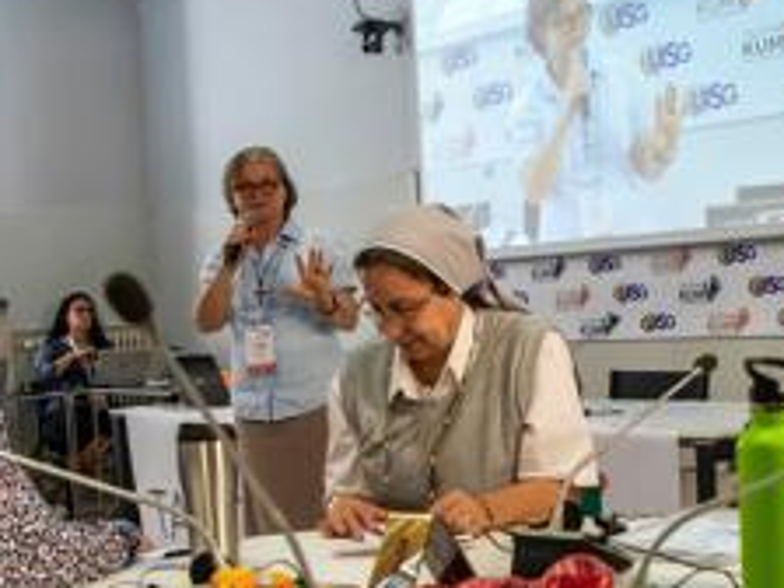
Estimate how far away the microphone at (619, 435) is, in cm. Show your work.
Opposite edges: (717, 359), (515, 575)
Actual size across the view ≈ 40.2 cm
Size in pixels = √((717 - 515)² + (575 - 359)²) = 296 px
Focal length ≈ 1250 px
Depth = focal length × actual size / size in pixels = 1250 × 40.2 / 296 = 169.8 cm
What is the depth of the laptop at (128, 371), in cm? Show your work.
Opposite edges: (93, 370), (163, 370)
Actual size across the view ≈ 34.2 cm
Size in pixels = 163 - 93 = 70 px
Depth = focal length × actual size / size in pixels = 1250 × 34.2 / 70 = 610.7 cm
